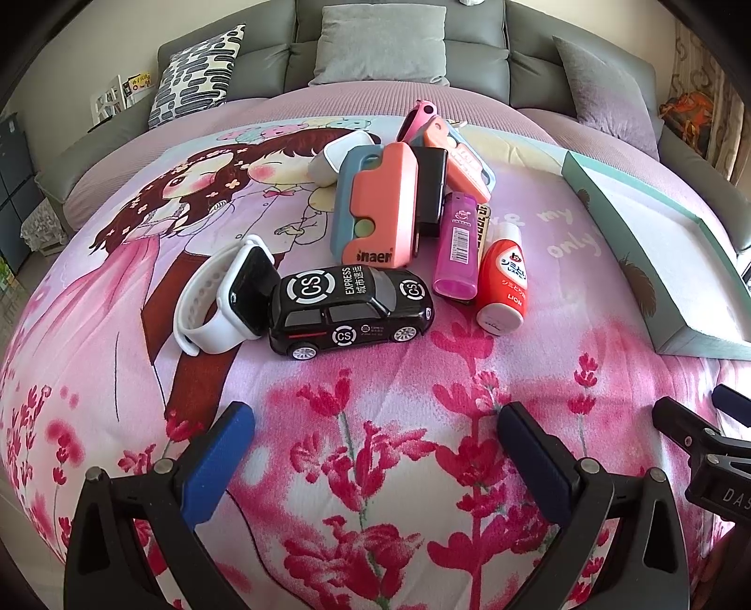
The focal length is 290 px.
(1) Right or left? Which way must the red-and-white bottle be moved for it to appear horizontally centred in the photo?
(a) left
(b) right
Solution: a
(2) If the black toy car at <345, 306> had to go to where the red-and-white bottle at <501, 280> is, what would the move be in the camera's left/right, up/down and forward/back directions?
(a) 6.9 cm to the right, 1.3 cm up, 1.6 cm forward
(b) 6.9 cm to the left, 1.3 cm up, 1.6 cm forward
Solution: a
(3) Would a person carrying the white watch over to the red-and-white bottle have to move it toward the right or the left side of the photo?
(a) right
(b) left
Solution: a
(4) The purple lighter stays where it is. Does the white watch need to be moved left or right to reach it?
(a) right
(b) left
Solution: a
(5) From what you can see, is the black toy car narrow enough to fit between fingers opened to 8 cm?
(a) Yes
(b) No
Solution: a
